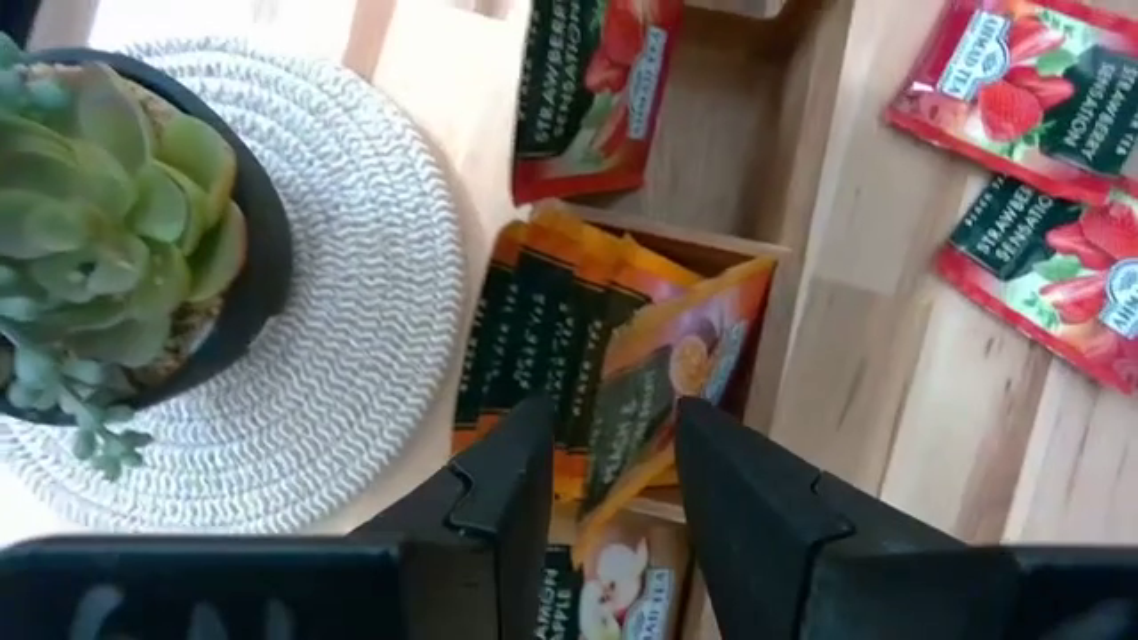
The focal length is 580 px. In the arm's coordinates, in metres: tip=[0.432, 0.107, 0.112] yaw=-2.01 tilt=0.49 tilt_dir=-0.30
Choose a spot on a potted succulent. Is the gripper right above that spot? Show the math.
Potted succulent: at (107, 196)
Where the gripper would land: (625, 420)
Offset right in the picture ≈ -0.120 m
Offset up in the picture ≈ 0.053 m
Picture right, in the arm's axes = (cos(yaw), sin(yaw)) = (cos(-2.01), sin(-2.01)) = (-0.425, -0.905)
Picture up, in the arm's axes = (-sin(yaw), cos(yaw)) = (0.905, -0.425)
Move = offset right * picture right + offset up * picture up = -0.120 * (-0.425, -0.905) + 0.053 * (0.905, -0.425) = (0.099, 0.086) m
Target = tip + move = (0.432, 0.107) + (0.099, 0.086) = (0.531, 0.193) m
Length of the move = sqrt(0.099^2 + 0.086^2) = 0.131 m
Lined up (within 0.02 m)? 0.131 >= 0.02, so no
